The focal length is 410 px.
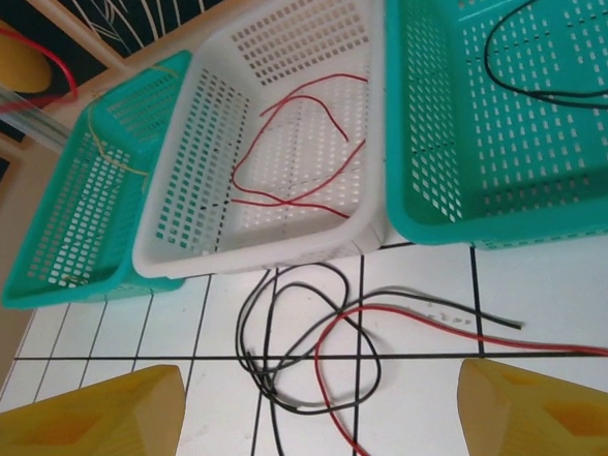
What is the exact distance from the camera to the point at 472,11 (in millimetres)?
439

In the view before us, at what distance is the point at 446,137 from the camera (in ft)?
1.185

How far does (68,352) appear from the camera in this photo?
581 millimetres

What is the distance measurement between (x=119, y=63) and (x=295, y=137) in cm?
36.2

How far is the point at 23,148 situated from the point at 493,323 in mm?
868

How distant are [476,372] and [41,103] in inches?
36.06

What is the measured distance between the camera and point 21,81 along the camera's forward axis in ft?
2.387

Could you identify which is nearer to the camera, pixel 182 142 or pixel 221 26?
pixel 182 142

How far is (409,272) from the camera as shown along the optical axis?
0.356 metres

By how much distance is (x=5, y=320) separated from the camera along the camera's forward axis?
0.704 m

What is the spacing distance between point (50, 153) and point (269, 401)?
730 millimetres

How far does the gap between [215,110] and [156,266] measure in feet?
0.796

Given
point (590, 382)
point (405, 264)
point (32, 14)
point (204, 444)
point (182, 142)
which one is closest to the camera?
point (590, 382)

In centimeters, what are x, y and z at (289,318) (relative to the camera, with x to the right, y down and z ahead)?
(-1.5, 9.0, 40.3)

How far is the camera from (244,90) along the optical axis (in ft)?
1.880

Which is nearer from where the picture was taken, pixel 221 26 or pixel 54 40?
pixel 221 26

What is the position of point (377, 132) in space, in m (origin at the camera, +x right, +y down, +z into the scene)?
(0.055, -0.071, 0.304)

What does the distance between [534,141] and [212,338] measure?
369 mm

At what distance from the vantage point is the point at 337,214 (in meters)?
0.421

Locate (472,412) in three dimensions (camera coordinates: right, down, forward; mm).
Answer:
(35, 39, 84)

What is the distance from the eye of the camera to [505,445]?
2.75 inches

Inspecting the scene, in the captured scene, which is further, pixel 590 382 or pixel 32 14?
pixel 32 14

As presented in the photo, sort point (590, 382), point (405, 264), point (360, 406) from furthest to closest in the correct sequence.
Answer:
point (405, 264) → point (360, 406) → point (590, 382)
